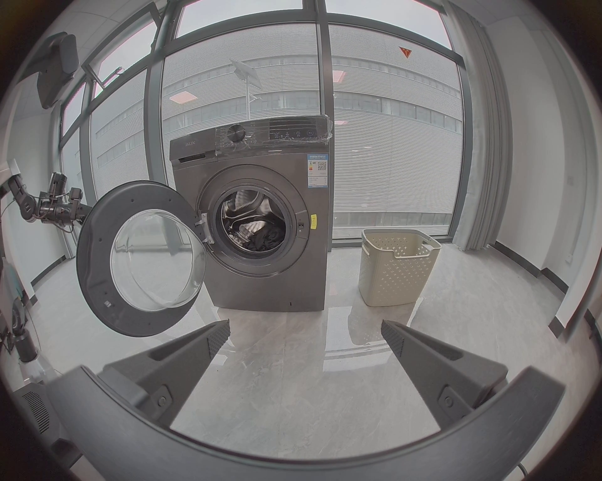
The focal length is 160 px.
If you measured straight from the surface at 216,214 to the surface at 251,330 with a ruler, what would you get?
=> ~538 millimeters
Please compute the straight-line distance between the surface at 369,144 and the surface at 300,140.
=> ~915 millimeters
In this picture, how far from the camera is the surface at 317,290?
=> ~711 millimeters
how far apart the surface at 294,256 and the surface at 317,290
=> ~197 millimeters
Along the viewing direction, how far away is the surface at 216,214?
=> ~576 millimeters
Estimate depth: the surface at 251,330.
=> ~685 millimeters
